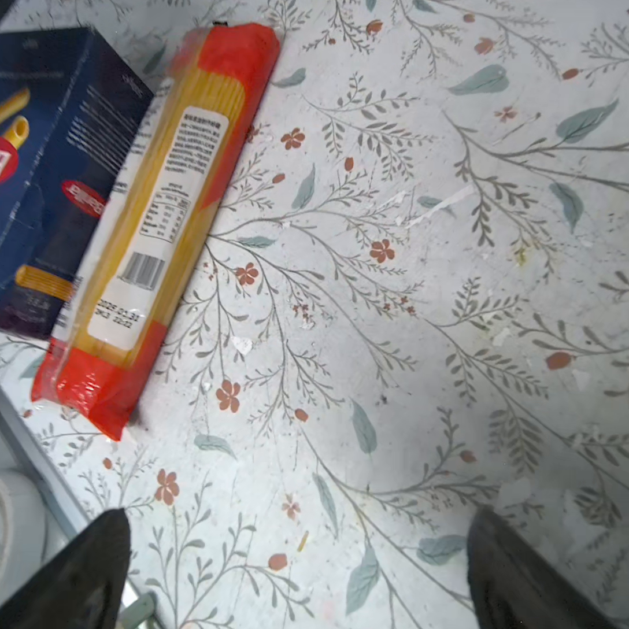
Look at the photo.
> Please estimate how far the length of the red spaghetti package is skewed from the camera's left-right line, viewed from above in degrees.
approx. 70 degrees
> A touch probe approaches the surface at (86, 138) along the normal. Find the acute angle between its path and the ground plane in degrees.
approx. 9 degrees
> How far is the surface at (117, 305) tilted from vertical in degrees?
approx. 71 degrees
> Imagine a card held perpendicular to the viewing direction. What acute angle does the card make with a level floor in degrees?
approx. 23 degrees
